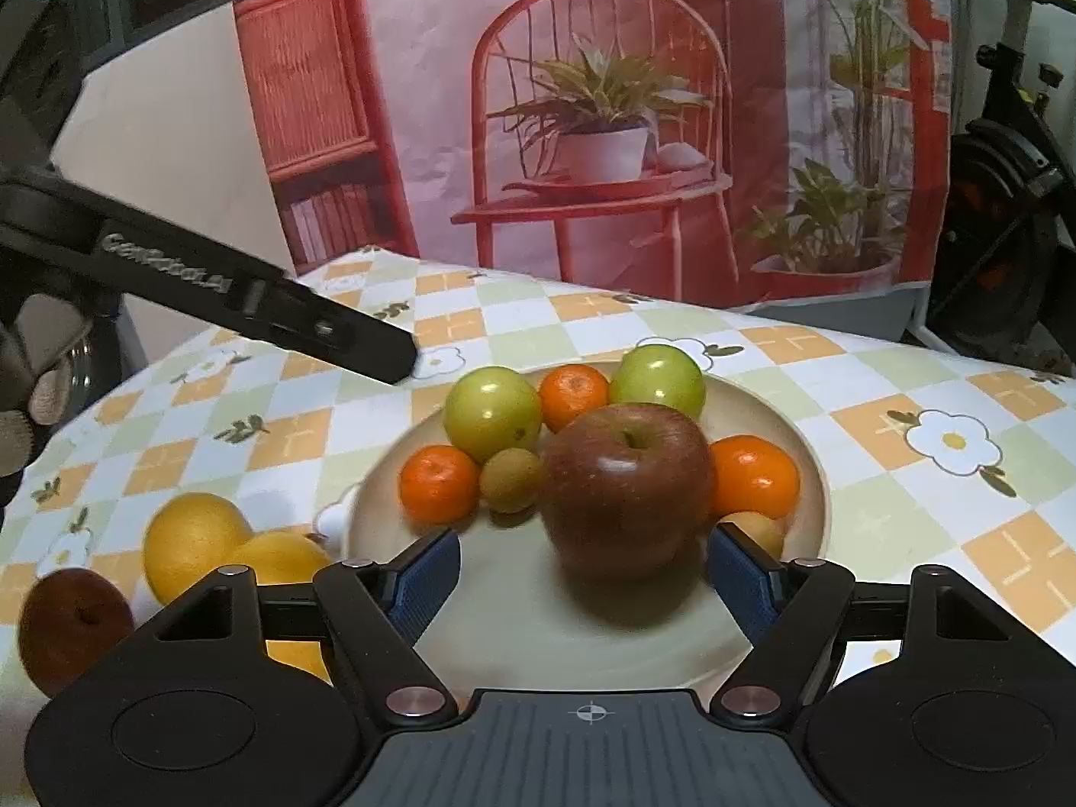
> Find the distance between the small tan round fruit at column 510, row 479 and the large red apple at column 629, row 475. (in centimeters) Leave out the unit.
7.2
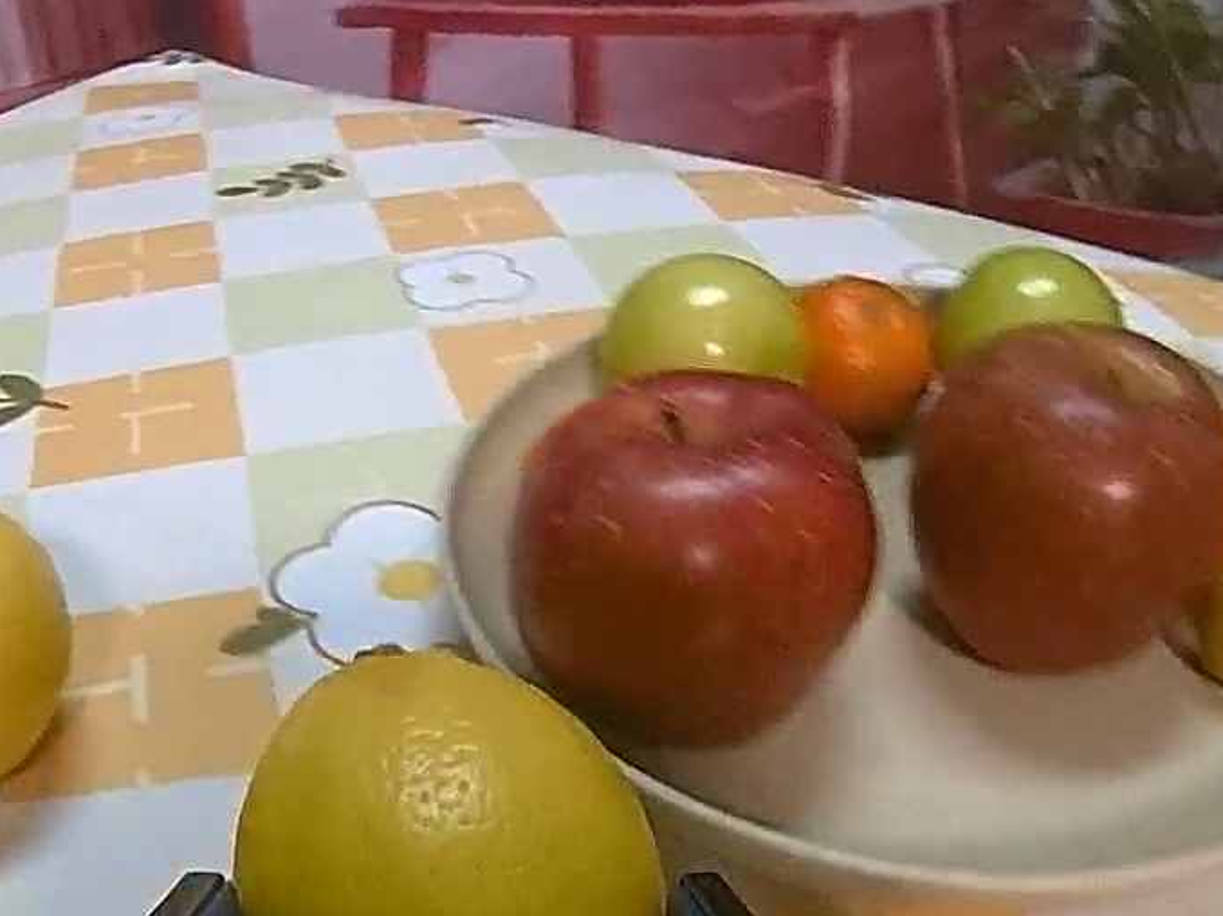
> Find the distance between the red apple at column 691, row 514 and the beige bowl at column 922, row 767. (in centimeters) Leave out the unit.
7.0
